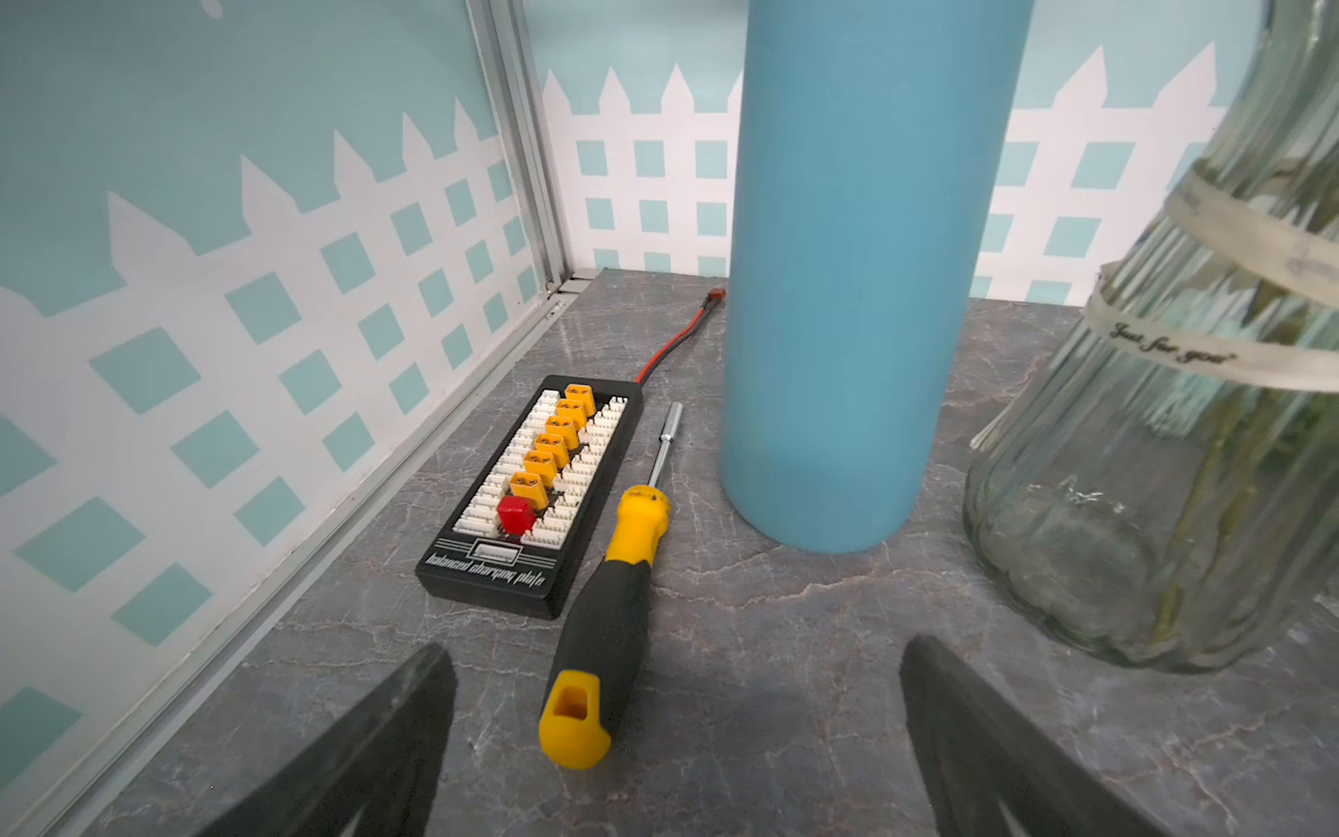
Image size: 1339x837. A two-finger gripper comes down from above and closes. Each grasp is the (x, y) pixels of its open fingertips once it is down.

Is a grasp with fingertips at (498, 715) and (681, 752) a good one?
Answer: Yes

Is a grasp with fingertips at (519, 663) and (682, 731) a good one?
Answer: Yes

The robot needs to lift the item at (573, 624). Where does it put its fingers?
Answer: [[565, 605], [679, 630]]

